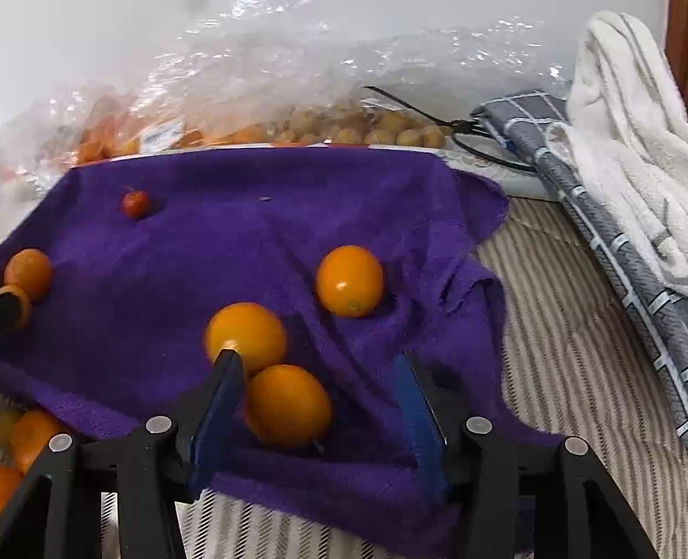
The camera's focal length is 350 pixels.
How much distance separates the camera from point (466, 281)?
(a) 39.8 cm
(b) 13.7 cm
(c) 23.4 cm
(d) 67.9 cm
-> (b) 13.7 cm
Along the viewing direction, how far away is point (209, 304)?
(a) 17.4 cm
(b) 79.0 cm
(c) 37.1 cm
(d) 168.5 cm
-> (a) 17.4 cm
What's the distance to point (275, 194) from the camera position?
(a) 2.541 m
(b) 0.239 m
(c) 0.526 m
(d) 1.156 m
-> (b) 0.239 m
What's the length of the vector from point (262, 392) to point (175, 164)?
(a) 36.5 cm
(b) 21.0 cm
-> (b) 21.0 cm
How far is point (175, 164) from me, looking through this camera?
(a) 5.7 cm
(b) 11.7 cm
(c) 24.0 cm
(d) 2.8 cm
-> (c) 24.0 cm
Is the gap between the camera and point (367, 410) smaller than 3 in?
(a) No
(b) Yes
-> (a) No
